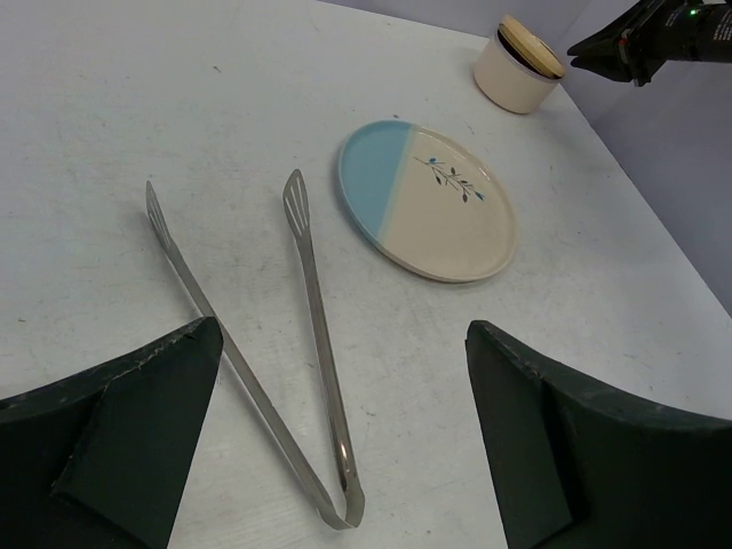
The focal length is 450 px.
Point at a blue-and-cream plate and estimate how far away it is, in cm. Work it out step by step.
Position in the image: (426, 200)
Opposite edges: (346, 143), (508, 262)
Span in pixels = sqrt((508 - 346)^2 + (262 - 143)^2) = 201 px
Real span ≈ 20.6 cm
Distance from the camera = focal length * real span / span in pixels = 450 * 20.6 / 201 = 46.1 cm
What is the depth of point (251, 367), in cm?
31.8
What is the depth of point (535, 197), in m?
0.558
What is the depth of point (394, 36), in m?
0.633
